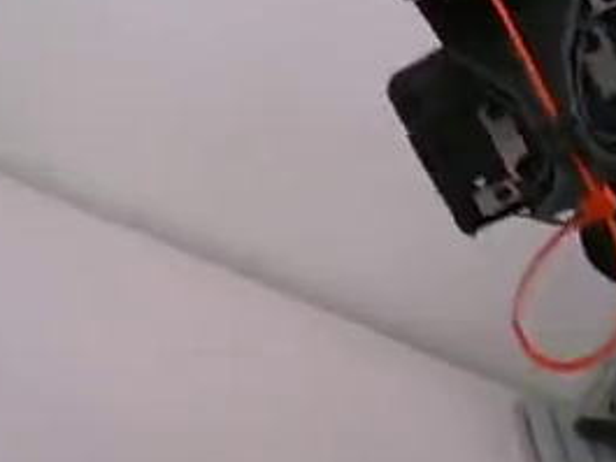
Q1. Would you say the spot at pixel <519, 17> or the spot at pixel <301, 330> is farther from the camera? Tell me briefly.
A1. The spot at pixel <301, 330>, I'd say.

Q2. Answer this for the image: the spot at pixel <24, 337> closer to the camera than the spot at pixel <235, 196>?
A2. yes

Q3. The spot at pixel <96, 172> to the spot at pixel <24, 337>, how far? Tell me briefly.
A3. Roughly 28.1cm.

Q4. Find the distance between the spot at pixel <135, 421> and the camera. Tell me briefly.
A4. About 71.1cm.

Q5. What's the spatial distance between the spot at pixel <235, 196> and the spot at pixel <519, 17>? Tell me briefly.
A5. approx 72.1cm

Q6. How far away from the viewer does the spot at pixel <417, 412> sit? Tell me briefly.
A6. Close to 89.9cm.

